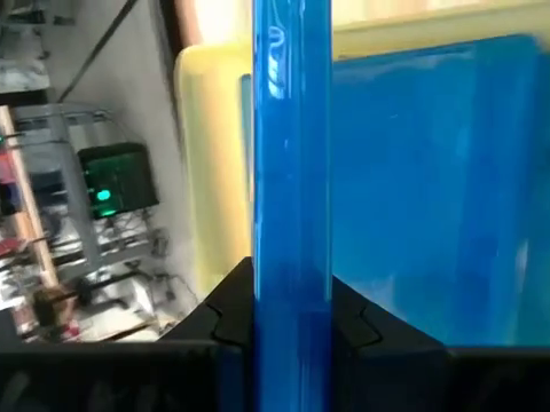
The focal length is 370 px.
Report the depth difference of point <376, 150> with respect to the blue jewel case @ <293, 172>. Give it in feet. Tell me briefly.
Answer:
Looks like 0.3 feet.
Please report the distance between the lens and point <67, 21>. Give it in feet. Answer in a sentence.
Answer:
It's about 10.7 feet away.
In this picture, how far from the camera is point <36, 168> (feet)? Tell me briefly.
Answer:
Around 8.1 feet.
Would point <41, 98> be farther from the viewpoint than point <193, 332>?
Answer:
yes
Along the viewing direction, how far away is point <79, 253> (feet)? Answer in a sentence.
Answer:
Point <79, 253> sits about 8.6 feet away.
At what distance from the camera does point <170, 311> appear (feet)? Tell me briefly.
Answer:
Approximately 9.8 feet.
